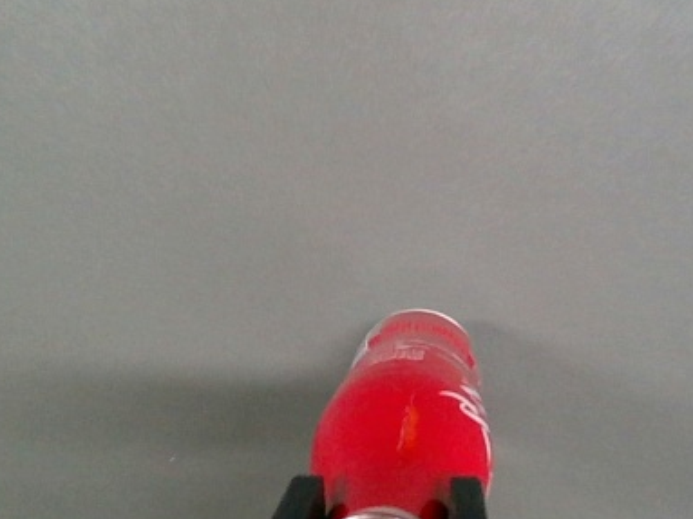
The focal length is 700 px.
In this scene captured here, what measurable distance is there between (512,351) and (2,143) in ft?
0.874

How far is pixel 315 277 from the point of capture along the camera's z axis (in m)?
0.343

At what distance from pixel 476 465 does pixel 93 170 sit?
25.5cm

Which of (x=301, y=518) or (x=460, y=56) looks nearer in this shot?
(x=301, y=518)

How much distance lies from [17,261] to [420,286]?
20.0 centimetres

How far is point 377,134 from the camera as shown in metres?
0.329

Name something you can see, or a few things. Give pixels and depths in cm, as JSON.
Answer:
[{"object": "bottle", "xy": [406, 418], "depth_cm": 17.0}]

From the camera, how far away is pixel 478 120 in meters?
0.322

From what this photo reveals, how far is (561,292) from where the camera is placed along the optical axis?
32.7 centimetres

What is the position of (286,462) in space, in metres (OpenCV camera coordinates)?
(-0.030, 0.104, 0.358)

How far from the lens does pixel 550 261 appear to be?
32.6 cm

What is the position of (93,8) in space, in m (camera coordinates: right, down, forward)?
(-0.116, -0.117, 0.339)

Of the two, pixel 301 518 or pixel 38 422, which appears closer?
pixel 301 518

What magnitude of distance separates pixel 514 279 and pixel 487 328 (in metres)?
0.027

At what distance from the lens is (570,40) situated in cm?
31.1

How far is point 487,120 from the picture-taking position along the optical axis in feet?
1.054

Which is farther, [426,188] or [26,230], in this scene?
[26,230]

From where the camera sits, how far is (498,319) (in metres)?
0.333
